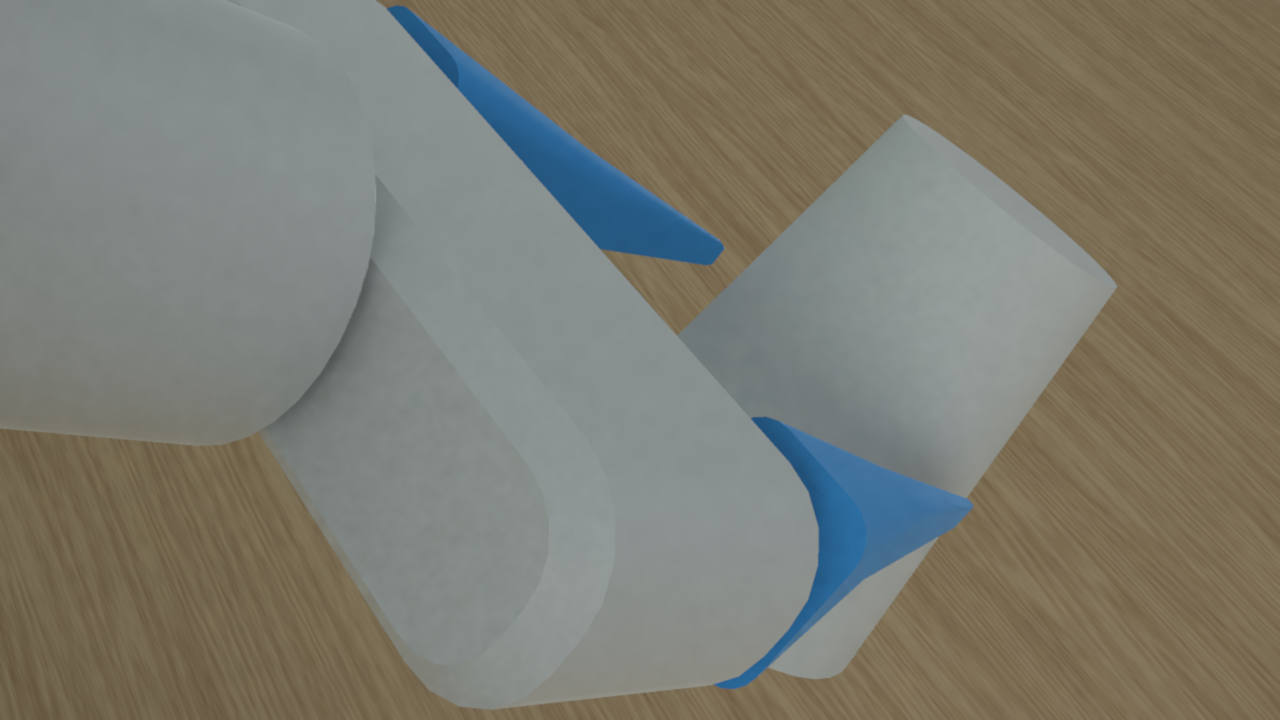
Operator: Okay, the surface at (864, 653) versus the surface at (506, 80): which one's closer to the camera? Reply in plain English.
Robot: Comparing how far the surface at (864, 653) and the surface at (506, 80) are from the camera, the nearer is the surface at (864, 653).
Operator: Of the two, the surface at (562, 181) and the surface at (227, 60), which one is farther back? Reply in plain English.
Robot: From the camera's viewpoint, the farther of the surface at (562, 181) and the surface at (227, 60) is the surface at (562, 181).
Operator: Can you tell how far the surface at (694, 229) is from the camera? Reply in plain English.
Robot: By my estimate, the surface at (694, 229) is 32.7cm from the camera.
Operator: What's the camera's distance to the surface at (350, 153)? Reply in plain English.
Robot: Measured from the camera, the surface at (350, 153) is 16.9cm away.
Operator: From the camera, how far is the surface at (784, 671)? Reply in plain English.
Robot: The distance from the camera to the surface at (784, 671) comes out to 31.3cm.
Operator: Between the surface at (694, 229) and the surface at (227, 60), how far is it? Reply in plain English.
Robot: Taking depth into account, the surface at (227, 60) and the surface at (694, 229) are 17.7cm apart.
